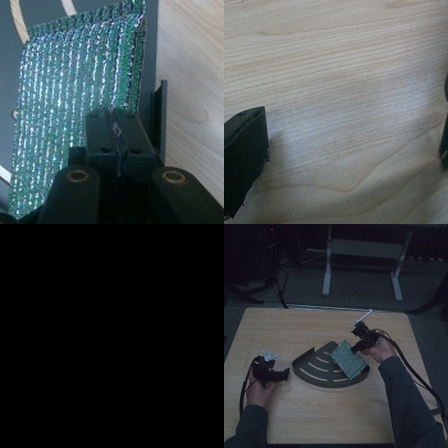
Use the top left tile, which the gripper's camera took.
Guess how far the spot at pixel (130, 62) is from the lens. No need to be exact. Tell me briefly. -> Seen from the camera, the spot at pixel (130, 62) lies at a depth of 12 centimetres.
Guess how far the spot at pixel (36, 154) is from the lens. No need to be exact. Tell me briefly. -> Seen from the camera, the spot at pixel (36, 154) lies at a depth of 16 centimetres.
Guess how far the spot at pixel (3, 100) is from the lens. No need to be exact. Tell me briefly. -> Seen from the camera, the spot at pixel (3, 100) lies at a depth of 20 centimetres.
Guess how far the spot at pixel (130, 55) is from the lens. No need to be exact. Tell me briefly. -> Seen from the camera, the spot at pixel (130, 55) lies at a depth of 12 centimetres.
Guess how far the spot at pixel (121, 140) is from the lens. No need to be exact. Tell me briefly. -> Seen from the camera, the spot at pixel (121, 140) lies at a depth of 9 centimetres.
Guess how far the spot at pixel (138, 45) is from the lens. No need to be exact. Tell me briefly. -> Seen from the camera, the spot at pixel (138, 45) lies at a depth of 12 centimetres.
